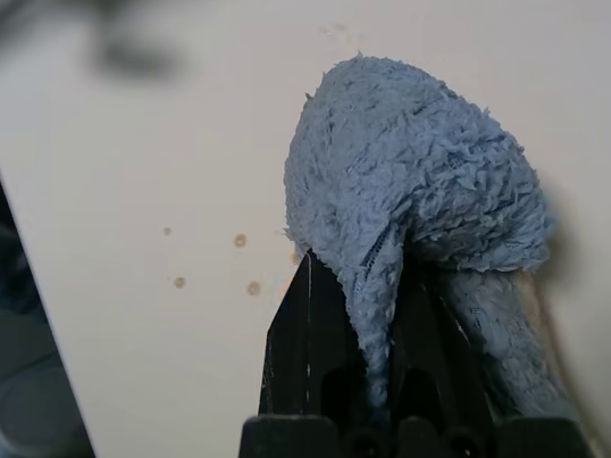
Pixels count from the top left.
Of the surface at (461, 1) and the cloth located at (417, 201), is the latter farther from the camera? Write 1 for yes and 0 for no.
0

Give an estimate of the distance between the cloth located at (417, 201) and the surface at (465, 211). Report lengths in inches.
0.4 inches

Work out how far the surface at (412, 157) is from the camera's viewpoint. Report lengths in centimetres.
8.6 centimetres

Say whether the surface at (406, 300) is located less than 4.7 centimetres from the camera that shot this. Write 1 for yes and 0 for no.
0

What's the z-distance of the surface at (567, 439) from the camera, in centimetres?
6.0 centimetres

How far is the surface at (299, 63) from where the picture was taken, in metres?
0.177 metres

